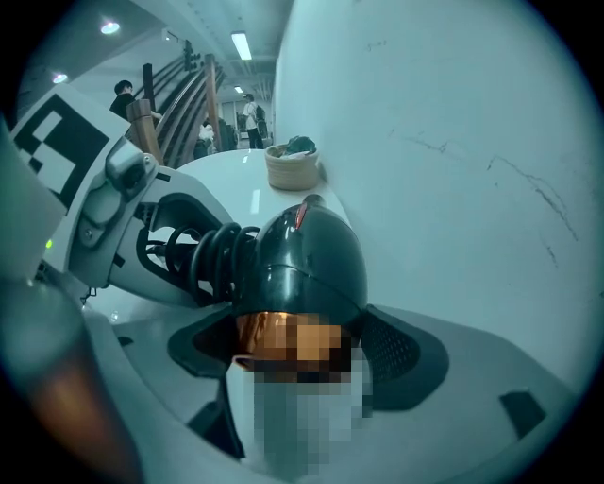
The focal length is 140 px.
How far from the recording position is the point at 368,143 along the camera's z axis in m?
0.199

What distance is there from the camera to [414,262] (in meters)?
0.143

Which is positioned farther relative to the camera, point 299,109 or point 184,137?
point 184,137

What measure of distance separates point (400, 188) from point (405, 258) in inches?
3.56

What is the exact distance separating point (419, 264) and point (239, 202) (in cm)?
34.6

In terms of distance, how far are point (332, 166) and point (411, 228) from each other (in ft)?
0.868

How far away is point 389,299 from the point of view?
17.9cm

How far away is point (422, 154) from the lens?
0.117m

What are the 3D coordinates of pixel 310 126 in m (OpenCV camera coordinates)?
(0.033, -0.441, 0.470)

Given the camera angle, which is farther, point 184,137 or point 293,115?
point 184,137

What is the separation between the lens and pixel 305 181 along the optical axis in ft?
1.080

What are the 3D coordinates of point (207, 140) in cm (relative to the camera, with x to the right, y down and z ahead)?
(-144.4, -151.0, 168.0)

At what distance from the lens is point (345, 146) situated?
267mm

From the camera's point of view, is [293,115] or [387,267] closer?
[387,267]

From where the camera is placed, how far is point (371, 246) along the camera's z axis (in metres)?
0.226

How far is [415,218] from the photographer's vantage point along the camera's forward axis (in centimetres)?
14.1

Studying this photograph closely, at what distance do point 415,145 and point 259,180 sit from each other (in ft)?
1.243

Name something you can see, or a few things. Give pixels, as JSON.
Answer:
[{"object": "person", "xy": [251, 119]}]
